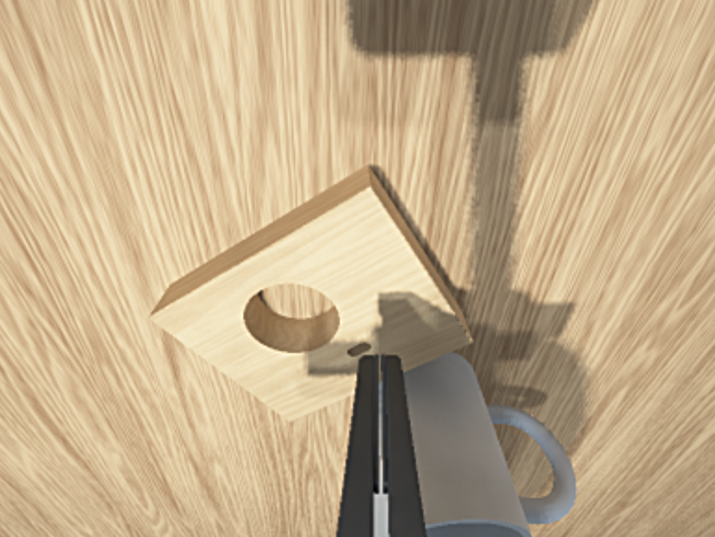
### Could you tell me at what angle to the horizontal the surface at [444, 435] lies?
90°.

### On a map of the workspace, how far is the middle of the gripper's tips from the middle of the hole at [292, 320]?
4cm.

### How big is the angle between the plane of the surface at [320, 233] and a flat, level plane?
0°.

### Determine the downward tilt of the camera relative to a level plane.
54°.

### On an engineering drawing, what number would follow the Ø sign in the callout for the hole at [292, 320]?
4cm.

